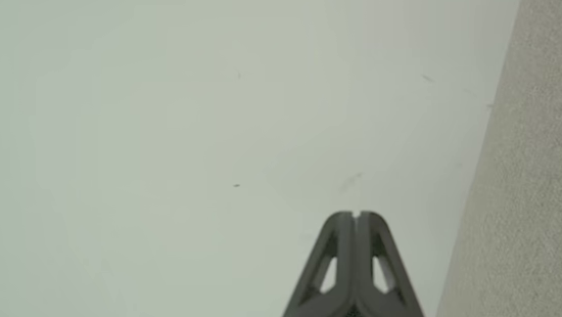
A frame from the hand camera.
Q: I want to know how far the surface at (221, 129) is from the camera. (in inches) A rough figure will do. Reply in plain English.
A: From where the picture was taken, the surface at (221, 129) is about 19in away.
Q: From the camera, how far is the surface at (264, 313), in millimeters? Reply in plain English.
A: The surface at (264, 313) sits 545mm from the camera.
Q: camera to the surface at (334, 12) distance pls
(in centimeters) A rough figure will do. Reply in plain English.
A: The surface at (334, 12) lies at roughly 42cm from the camera.
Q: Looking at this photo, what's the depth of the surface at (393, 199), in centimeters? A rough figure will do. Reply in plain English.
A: The camera sees the surface at (393, 199) at a depth of 48cm.
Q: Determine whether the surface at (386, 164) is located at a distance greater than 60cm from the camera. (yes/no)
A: no
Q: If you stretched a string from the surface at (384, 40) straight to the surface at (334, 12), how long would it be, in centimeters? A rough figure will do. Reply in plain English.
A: The actual distance between the surface at (384, 40) and the surface at (334, 12) is close to 5cm.
